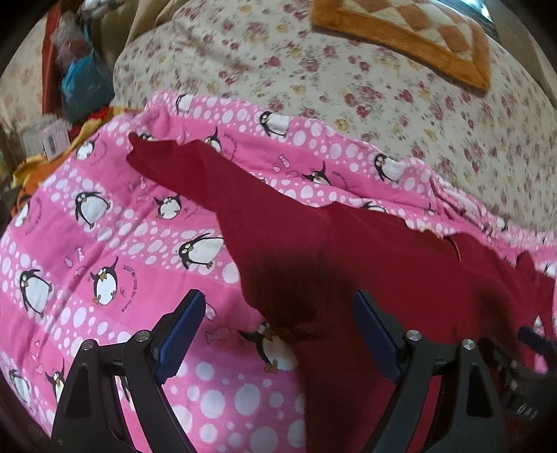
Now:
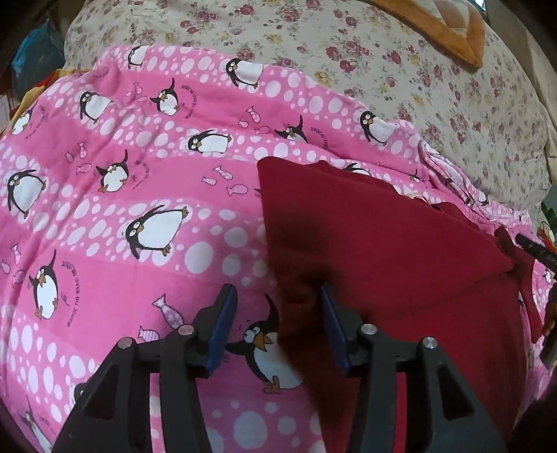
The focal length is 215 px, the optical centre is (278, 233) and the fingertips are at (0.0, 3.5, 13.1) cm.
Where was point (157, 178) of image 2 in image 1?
[205, 212]
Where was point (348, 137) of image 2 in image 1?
[365, 178]
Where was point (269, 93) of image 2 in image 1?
[296, 142]
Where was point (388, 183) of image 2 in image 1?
[401, 218]
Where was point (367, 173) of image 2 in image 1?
[382, 210]
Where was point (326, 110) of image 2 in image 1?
[344, 155]
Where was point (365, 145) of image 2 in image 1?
[380, 184]
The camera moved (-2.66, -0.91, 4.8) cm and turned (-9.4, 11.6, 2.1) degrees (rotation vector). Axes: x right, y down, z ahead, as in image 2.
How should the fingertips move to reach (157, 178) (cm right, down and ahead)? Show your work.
In image 1: (205, 212)
Lens distortion: too large to triangulate
Depth ~ 18.0 cm
Right of the camera ~ -11.8 cm
Down from the camera ~ -5.4 cm
From the fingertips = (right, down, depth) - fingertips = (-11.8, -5.4, 18.0) - (0.0, 3.5, 13.1) = (-11.8, -8.9, 4.9) cm
Between the fingers? no
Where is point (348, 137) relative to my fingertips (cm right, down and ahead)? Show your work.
In image 1: (365, 178)
Lens distortion: noticeable, but triangulation still works here
Corrected for the turn = (365, 178) rotated by (9.4, -11.6, -2.1) degrees = (318, 140)
Shift in x = 318 - 348 = -30 px
Pixels from centre = 318 - 278 = 40 px
Depth = (focal length * move right - pixels from centre * move ahead) / shift = (215 * (-2.66) - 40 * 4.8) / (-30) = (-571.9 - 192) / (-30) = -763.9 / (-30) = 25.5 cm
Right of the camera ~ 9.4 cm
Down from the camera ~ -12.9 cm
From the fingertips = (right, down, depth) - fingertips = (9.4, -12.9, 25.5) - (0.0, 3.5, 13.1) = (9.4, -16.4, 12.4) cm
Between the fingers? no
